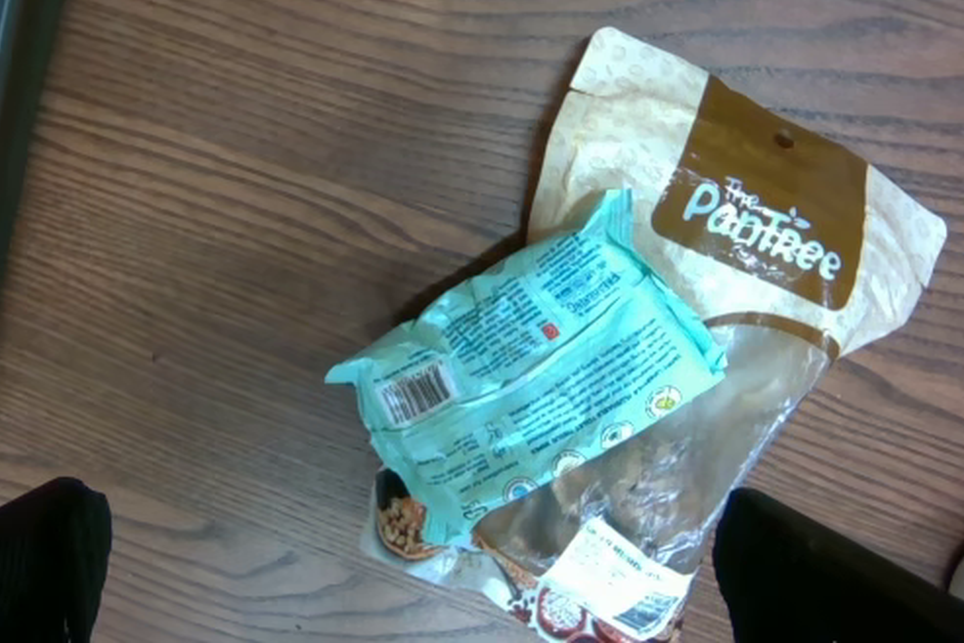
Along the tool axis, the teal packet sits beyond the tool tip by 0.116 m.
Along the tool axis, the Pantree pouch seen at (790, 245) sits beyond the tool tip by 0.125 m.
The left-right offset of the teal packet with respect to the end effector is 0.052 m to the right.
